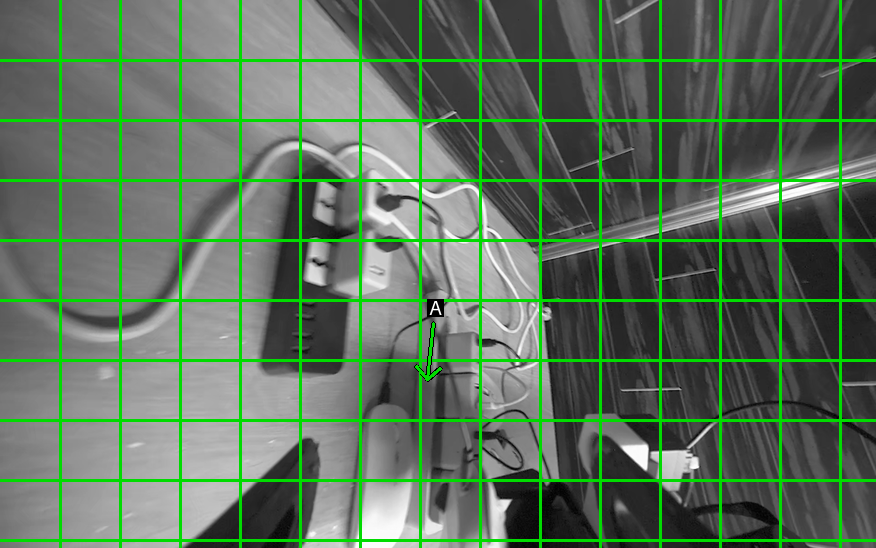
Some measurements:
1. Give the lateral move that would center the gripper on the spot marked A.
2.3cm to the left.
